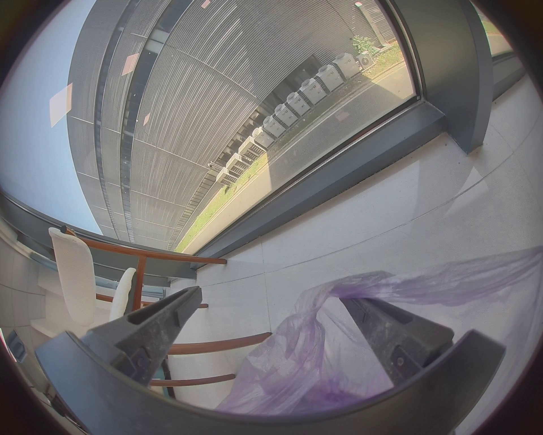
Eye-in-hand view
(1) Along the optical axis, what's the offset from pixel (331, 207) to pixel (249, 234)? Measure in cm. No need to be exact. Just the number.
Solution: 16
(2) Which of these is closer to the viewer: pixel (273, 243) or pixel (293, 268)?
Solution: pixel (293, 268)
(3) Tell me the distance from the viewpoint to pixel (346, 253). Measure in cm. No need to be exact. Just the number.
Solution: 30
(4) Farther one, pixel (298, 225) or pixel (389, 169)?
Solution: pixel (298, 225)
